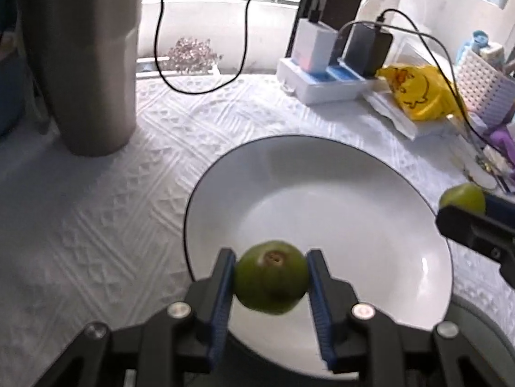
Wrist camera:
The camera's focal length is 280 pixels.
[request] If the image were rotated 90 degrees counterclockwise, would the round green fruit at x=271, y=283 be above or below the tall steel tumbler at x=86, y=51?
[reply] Above
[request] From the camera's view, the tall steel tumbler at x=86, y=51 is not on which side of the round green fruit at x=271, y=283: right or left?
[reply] Right
